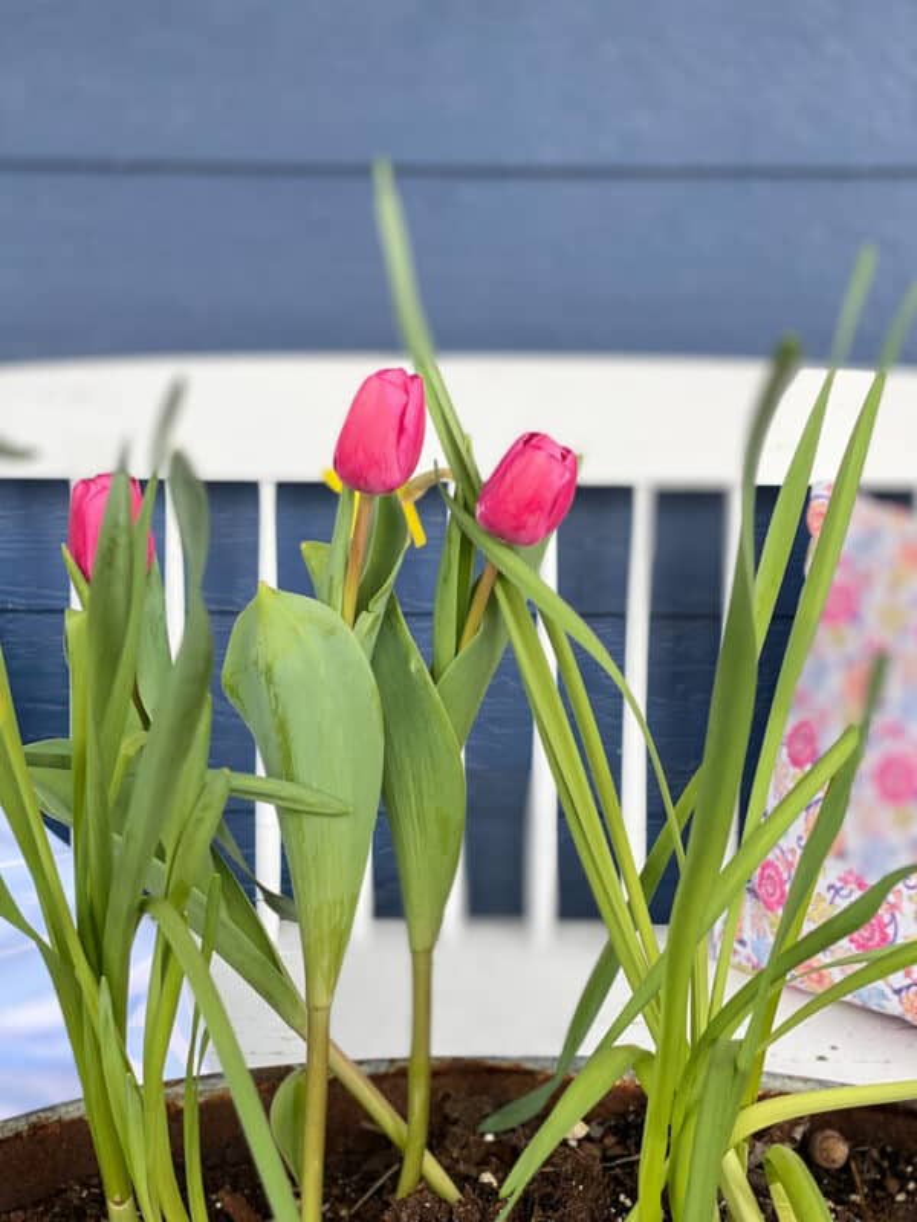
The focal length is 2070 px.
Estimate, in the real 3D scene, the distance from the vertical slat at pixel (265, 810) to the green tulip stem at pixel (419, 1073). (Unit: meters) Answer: 0.71 m
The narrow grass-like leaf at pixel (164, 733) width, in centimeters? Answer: 2 cm
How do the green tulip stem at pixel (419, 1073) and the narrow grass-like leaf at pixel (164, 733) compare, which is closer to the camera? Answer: The narrow grass-like leaf
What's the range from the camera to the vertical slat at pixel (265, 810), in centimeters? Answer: 158 cm
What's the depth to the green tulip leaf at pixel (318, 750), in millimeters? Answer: 773 mm
